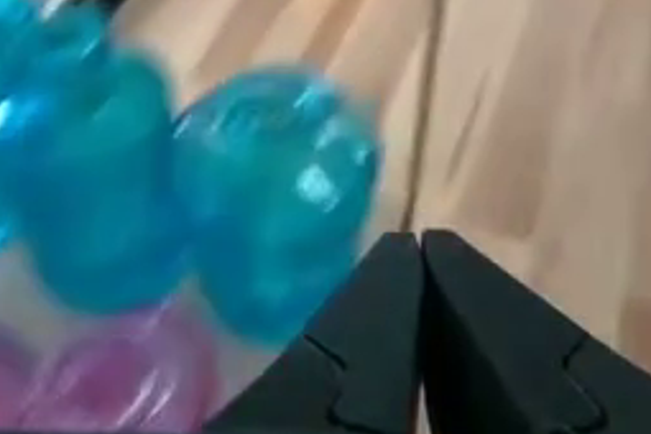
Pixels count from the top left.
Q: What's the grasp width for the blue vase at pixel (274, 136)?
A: It's about 0.058 metres across.
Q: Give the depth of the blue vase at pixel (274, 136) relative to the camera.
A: Approximately 0.249 metres.
